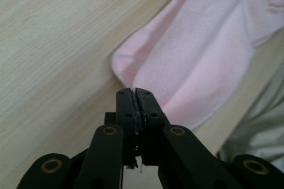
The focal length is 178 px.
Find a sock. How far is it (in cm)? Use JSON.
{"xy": [198, 58], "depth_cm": 12.9}
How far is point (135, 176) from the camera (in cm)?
13.1
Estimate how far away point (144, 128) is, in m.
0.079
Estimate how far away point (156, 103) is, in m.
0.086
